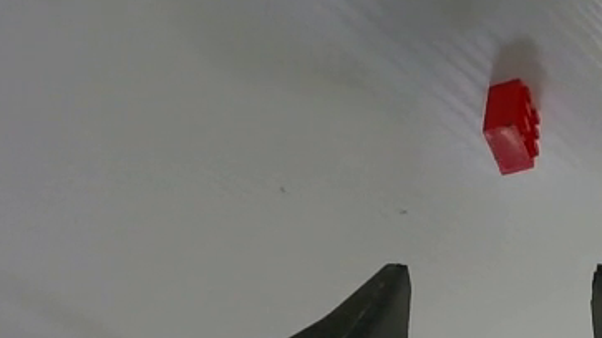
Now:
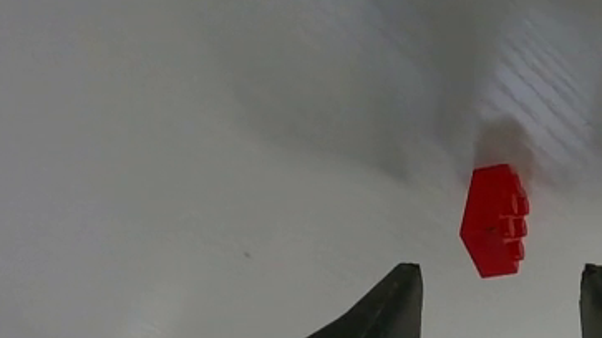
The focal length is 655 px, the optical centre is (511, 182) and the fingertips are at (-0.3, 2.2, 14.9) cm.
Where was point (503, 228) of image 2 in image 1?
[520, 129]
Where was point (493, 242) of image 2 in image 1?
[511, 140]
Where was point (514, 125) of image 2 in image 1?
[528, 42]
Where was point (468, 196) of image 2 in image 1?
[487, 106]
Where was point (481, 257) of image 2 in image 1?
[501, 154]
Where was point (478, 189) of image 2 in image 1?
[495, 101]
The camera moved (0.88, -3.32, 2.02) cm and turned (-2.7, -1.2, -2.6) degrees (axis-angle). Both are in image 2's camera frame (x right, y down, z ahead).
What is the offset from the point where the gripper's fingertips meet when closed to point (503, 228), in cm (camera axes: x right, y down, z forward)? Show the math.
In image 1: (520, 129)
Lens distortion: small
Without the rotation = (520, 129) rotated by (2.7, 1.2, 2.6) degrees = (537, 99)
Shift in y = 99 - 228 = -129 px
Pixels from centre = 99 - 182 = -83 px
Depth = (focal length * move down - pixels from centre * move ahead) / shift = (655 * (-3.32) - (-83) * 2.02) / (-129) = (-2174.6 - (-167.66)) / (-129) = -2006.94 / (-129) = 15.6 cm
Right of the camera = (x - centre x) * depth / focal length = (503 - 511) * 15.6 / 655 = -0.2 cm
Down from the camera = (y - centre y) * depth / focal length = (228 - 182) * 15.6 / 655 = 1.1 cm
From the fingertips = (right, down, depth) - fingertips = (-0.2, 1.1, 15.6) - (-0.3, 2.2, 14.9) = (0.1, -1.1, 0.7) cm
Is that point where the fingertips would close? maybe
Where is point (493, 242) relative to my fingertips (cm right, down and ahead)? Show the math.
In image 1: (511, 140)
Lens distortion: small
Without the rotation = (511, 140) rotated by (2.7, 1.2, 2.6) degrees = (527, 109)
Shift in y = 109 - 242 = -133 px
Pixels from centre = 109 - 182 = -73 px
Depth = (focal length * move down - pixels from centre * move ahead) / shift = (655 * (-3.32) - (-73) * 2.02) / (-133) = (-2174.6 - (-147.46)) / (-133) = -2027.14 / (-133) = 15.2 cm
Right of the camera = (x - centre x) * depth / focal length = (493 - 511) * 15.2 / 655 = -0.4 cm
Down from the camera = (y - centre y) * depth / focal length = (242 - 182) * 15.2 / 655 = 1.4 cm
From the fingertips = (right, down, depth) - fingertips = (-0.4, 1.4, 15.2) - (-0.3, 2.2, 14.9) = (-0.1, -0.8, 0.3) cm
Is that point where the fingertips would close? maybe
